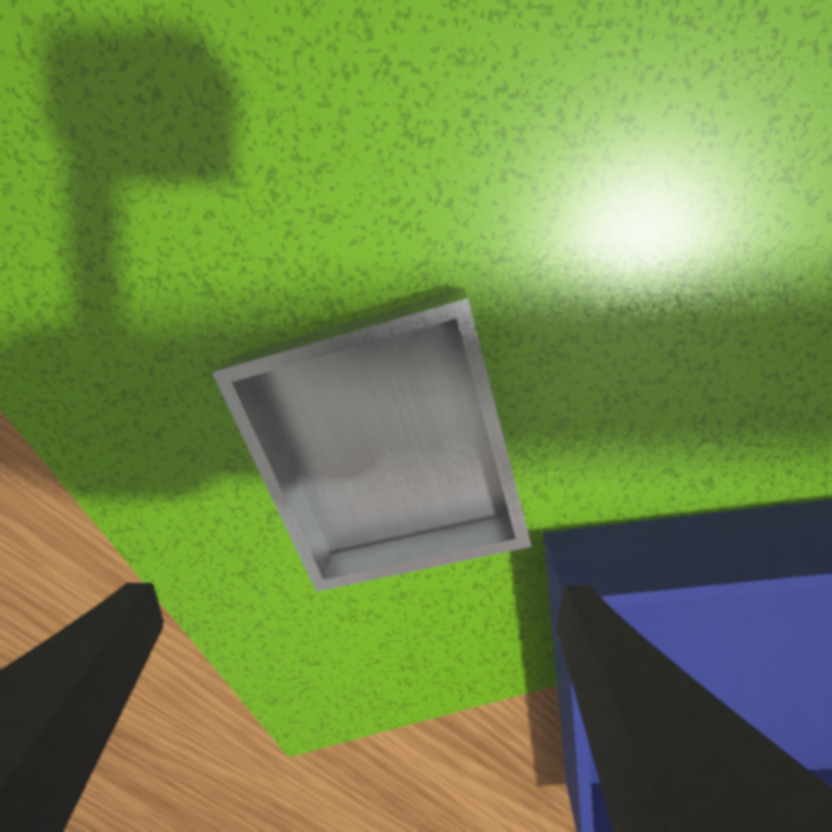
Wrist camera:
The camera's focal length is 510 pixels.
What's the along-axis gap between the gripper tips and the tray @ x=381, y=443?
The tray @ x=381, y=443: 8.6 cm.
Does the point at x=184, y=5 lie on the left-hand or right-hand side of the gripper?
Easy: left.
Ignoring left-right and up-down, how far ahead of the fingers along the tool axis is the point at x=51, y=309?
I'd say 9.6 cm.
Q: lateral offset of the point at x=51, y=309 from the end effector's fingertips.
11.3 cm left, more or less.
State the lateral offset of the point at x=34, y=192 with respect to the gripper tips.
Just about 10.7 cm left.
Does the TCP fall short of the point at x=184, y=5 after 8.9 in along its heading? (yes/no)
no
